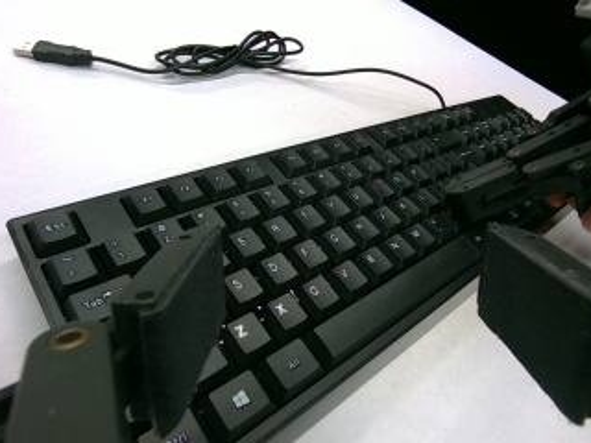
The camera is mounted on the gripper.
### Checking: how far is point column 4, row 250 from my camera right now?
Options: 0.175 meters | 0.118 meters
0.175 meters

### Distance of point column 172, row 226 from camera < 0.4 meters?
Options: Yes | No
Yes

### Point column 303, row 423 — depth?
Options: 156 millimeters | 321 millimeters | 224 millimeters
156 millimeters

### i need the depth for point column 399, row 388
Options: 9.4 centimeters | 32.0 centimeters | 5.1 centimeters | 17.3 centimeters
17.3 centimeters

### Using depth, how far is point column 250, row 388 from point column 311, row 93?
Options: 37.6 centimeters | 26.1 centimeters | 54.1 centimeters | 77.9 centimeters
26.1 centimeters

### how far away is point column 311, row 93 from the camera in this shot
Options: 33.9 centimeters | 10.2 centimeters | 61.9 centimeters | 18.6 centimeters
33.9 centimeters

